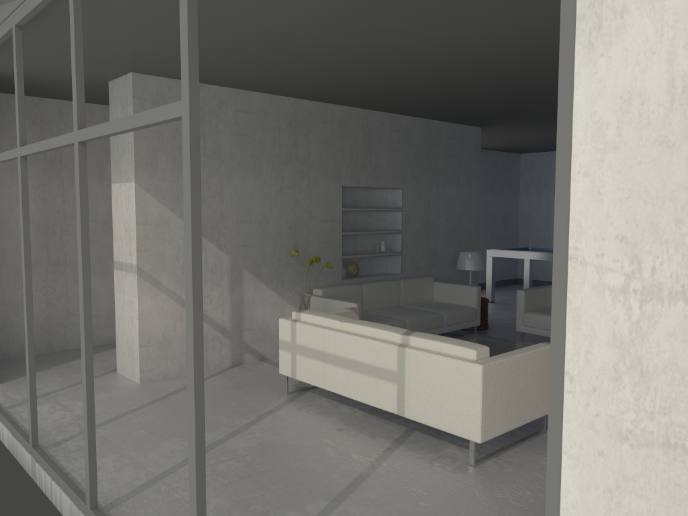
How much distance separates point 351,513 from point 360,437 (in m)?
0.95

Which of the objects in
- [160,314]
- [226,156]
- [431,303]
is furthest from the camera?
[431,303]

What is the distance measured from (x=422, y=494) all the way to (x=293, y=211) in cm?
338

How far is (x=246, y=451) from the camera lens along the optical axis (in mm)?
3529

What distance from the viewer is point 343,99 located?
19.1 feet

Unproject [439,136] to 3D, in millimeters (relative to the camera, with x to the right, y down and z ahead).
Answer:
(1149, -1466, 7204)

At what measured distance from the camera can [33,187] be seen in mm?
5754

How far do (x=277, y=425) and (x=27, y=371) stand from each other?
154 centimetres

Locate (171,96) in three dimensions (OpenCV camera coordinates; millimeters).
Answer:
(-1420, -1331, 4909)

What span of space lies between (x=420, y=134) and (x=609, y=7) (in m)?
6.23

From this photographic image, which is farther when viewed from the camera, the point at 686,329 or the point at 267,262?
the point at 267,262

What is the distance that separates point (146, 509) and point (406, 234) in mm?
4659

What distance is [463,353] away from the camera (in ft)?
11.1

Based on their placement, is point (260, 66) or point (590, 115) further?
point (260, 66)

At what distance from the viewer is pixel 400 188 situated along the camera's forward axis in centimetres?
680

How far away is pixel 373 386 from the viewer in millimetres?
3856

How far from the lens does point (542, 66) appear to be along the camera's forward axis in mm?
4471

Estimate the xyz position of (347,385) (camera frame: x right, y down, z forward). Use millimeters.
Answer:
(21, 870, 4049)

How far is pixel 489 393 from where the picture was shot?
10.8 feet

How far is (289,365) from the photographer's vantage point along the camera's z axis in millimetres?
4533

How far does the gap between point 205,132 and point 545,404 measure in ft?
11.4

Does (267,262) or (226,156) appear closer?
(226,156)

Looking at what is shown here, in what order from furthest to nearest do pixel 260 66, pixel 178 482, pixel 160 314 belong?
1. pixel 160 314
2. pixel 260 66
3. pixel 178 482
